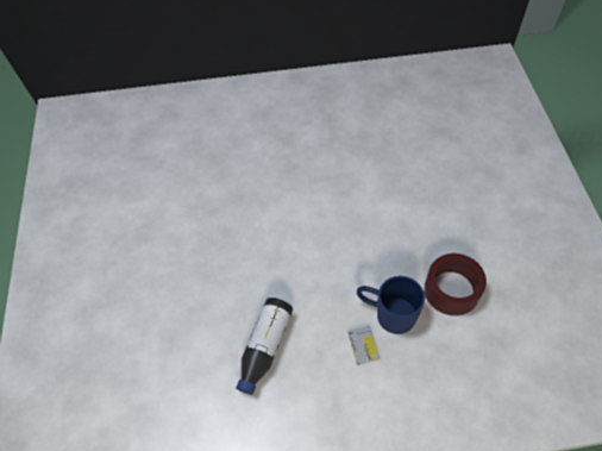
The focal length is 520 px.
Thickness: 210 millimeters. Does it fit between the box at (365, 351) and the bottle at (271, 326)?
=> no
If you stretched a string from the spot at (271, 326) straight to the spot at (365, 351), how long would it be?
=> around 164 millimeters
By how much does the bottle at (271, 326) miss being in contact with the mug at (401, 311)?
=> around 112 millimeters
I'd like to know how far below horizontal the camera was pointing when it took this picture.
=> around 55 deg
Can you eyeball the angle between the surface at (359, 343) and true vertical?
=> around 89 deg
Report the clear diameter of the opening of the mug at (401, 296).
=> around 70 millimeters
